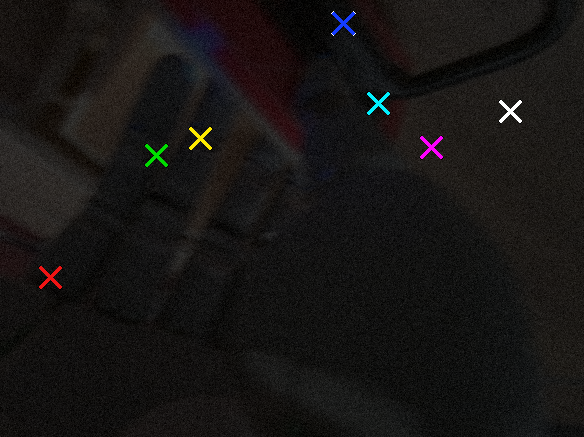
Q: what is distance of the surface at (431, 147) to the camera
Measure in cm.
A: approximately 27.1 cm
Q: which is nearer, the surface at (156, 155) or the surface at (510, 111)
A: the surface at (156, 155)
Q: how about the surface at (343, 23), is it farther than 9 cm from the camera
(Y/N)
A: Y
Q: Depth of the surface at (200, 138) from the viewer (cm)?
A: approximately 12.2 cm
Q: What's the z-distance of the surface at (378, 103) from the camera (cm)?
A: approximately 15.4 cm
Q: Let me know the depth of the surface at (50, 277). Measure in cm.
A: approximately 8.4 cm
